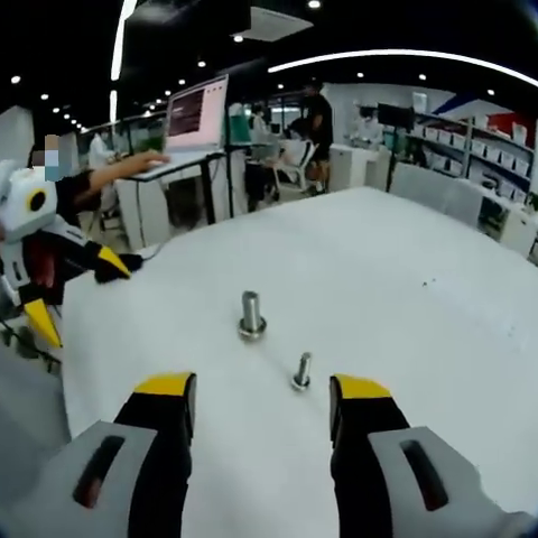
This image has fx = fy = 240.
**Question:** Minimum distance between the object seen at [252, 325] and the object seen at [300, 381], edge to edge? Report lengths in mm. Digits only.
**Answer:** 75

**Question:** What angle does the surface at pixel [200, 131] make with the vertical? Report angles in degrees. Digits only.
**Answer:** 19

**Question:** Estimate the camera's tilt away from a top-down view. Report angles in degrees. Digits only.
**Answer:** 56

